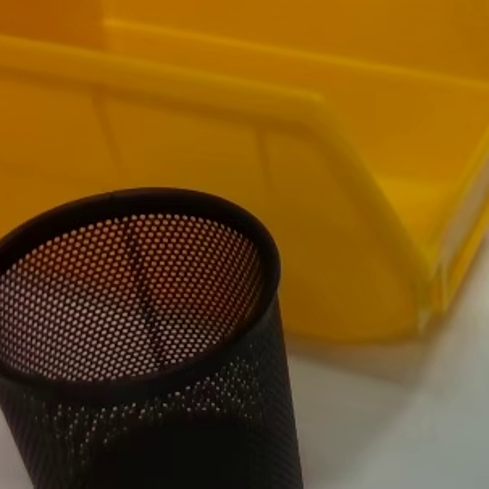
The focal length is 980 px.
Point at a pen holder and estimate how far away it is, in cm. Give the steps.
Pixel: (136, 412)
Edge pixels: (23, 461), (284, 343)
Size in pixels = sqrt((284 - 23)^2 + (461 - 343)^2) = 286 px
Physical size ≈ 7.6 cm
Distance from the camera = focal length * physical size / size in pixels = 980 * 7.6 / 286 = 26.0 cm
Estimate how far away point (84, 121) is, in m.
0.348
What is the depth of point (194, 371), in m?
0.241
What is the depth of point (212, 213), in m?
0.292
